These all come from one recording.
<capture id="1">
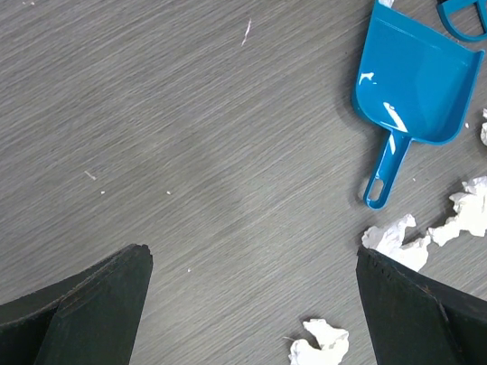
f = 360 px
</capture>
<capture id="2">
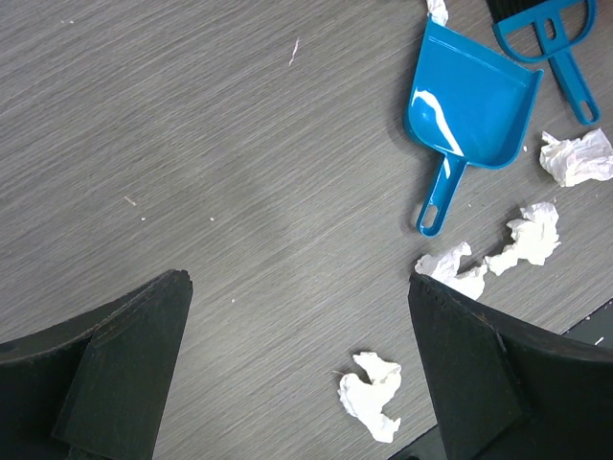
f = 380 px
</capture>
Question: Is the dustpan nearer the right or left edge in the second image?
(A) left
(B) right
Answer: B

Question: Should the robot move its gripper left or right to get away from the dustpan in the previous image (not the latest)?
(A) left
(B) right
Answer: A

